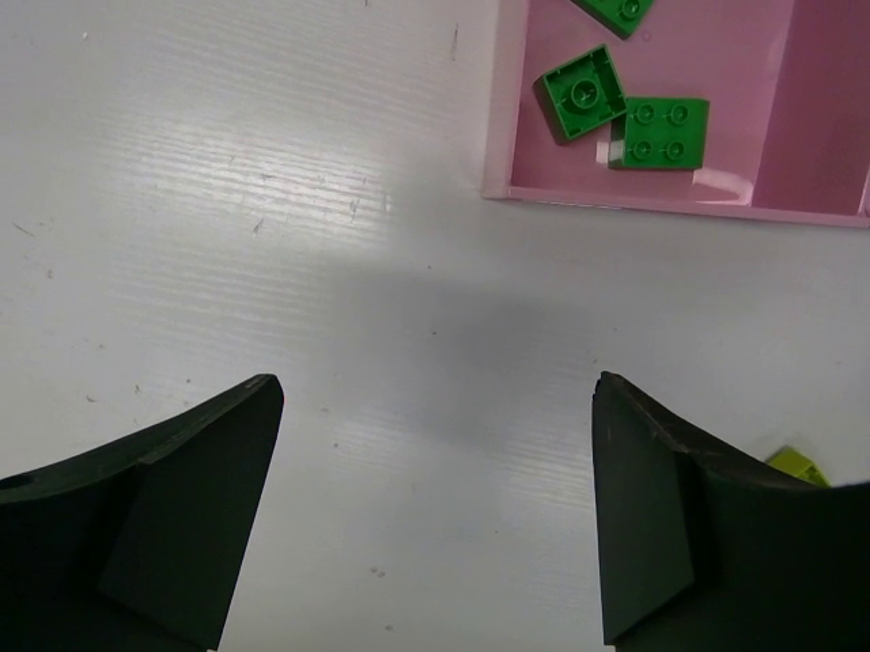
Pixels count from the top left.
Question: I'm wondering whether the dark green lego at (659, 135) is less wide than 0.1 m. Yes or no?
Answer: Yes.

